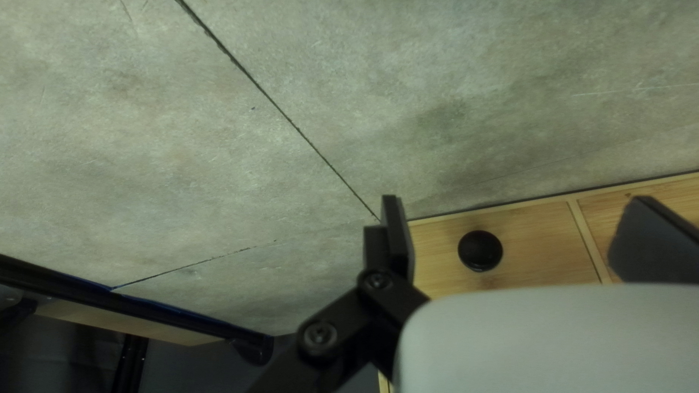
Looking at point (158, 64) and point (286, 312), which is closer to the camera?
point (158, 64)

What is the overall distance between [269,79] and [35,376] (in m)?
0.731

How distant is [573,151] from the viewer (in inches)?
10.43

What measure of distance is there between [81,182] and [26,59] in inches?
4.00

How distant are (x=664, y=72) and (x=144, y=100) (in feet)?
0.906

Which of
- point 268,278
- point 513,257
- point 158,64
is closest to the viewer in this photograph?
point 158,64

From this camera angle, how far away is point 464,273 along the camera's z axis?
0.299 m

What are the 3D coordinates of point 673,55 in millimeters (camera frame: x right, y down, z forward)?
(167, -73, 200)

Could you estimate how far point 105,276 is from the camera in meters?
0.391

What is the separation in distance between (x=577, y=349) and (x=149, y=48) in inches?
7.58

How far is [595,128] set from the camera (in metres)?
0.246

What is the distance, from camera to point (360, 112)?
219 millimetres

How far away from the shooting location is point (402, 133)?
0.237 m

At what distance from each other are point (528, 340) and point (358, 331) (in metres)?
0.042

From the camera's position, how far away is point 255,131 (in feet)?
0.743

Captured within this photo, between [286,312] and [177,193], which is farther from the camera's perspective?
[286,312]

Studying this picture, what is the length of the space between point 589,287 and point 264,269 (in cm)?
36.0

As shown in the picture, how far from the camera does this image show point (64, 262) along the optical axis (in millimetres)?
359

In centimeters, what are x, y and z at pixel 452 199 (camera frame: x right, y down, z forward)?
(8.2, 0.2, 31.0)

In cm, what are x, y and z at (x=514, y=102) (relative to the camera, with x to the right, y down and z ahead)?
(9.3, -5.4, 22.1)

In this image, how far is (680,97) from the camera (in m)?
0.227

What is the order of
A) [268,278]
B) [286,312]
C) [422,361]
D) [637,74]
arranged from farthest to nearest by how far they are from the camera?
[286,312] → [268,278] → [637,74] → [422,361]
